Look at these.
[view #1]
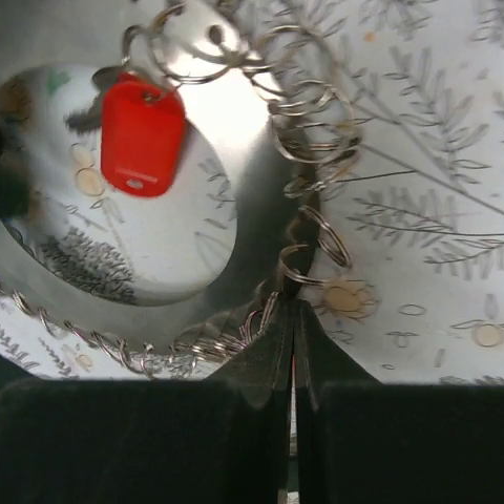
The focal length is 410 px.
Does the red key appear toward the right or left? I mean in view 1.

left

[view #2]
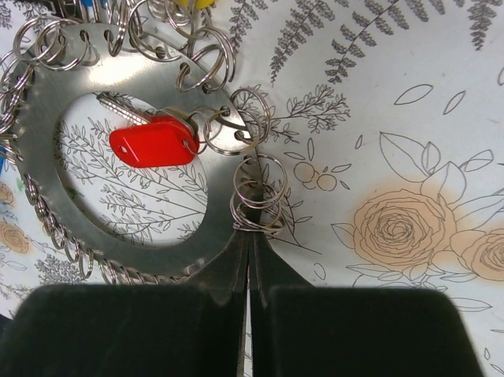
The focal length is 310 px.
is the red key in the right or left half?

left

